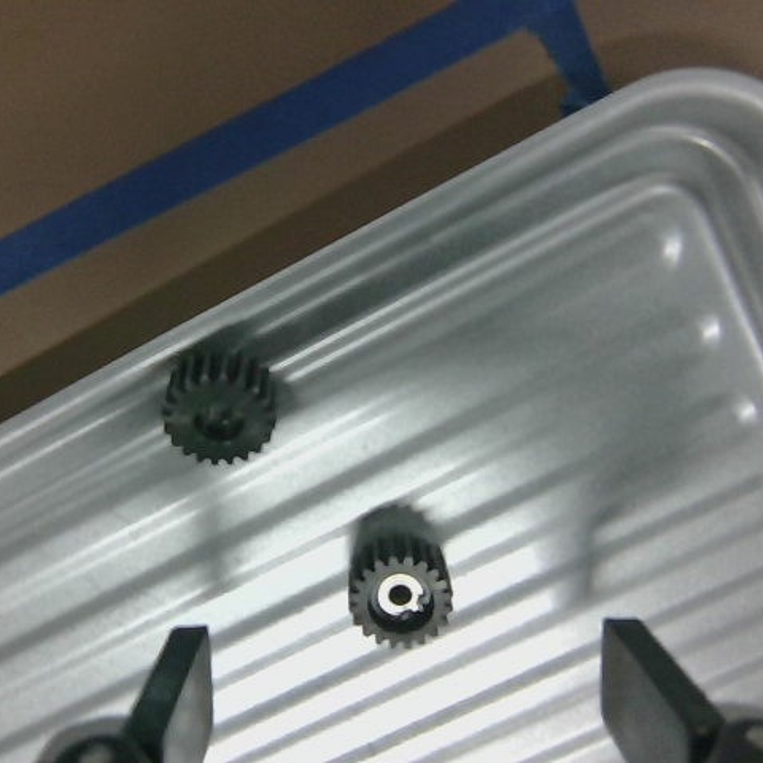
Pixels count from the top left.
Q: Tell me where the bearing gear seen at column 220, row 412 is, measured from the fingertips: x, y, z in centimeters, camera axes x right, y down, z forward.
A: (-3.7, -5.1, -1.2)
